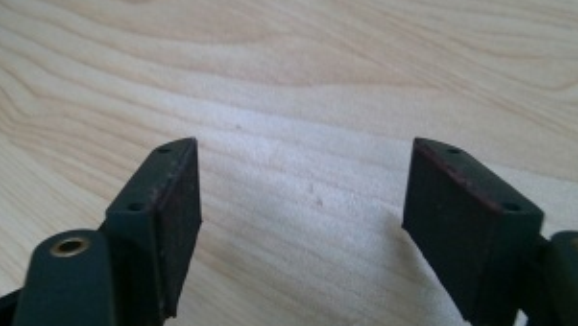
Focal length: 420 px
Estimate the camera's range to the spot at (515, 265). Close to 2.8 inches.
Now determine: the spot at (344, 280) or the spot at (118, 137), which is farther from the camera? The spot at (118, 137) sits farther back.
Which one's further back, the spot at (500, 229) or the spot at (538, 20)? The spot at (538, 20) is the more distant one.
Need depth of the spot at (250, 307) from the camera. It's 4.4 inches away.
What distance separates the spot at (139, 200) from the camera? 2.8 inches, roughly.
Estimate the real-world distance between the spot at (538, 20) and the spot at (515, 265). Roughly 4.6 inches.
